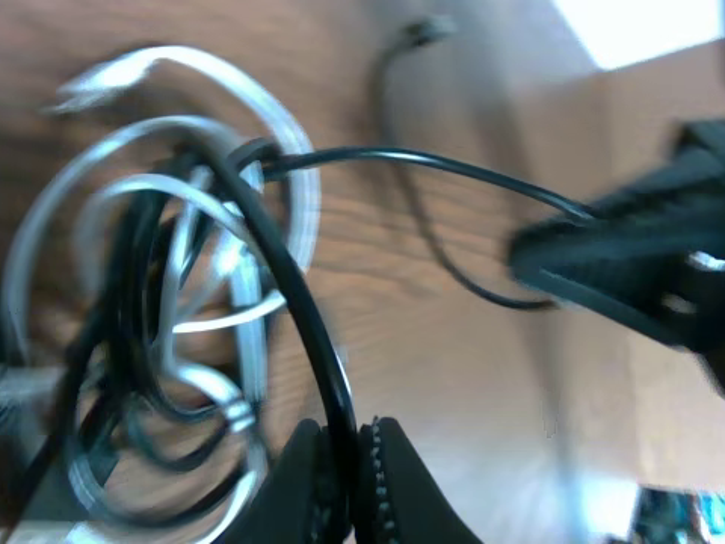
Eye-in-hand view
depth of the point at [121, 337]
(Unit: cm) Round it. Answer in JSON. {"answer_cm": 13}
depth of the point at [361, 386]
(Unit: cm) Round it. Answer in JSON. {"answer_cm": 23}
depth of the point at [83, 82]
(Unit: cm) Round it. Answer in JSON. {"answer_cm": 14}
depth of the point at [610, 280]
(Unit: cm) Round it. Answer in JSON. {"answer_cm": 19}
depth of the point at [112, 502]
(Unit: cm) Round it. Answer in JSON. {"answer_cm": 13}
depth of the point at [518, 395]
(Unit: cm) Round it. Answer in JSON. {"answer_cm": 42}
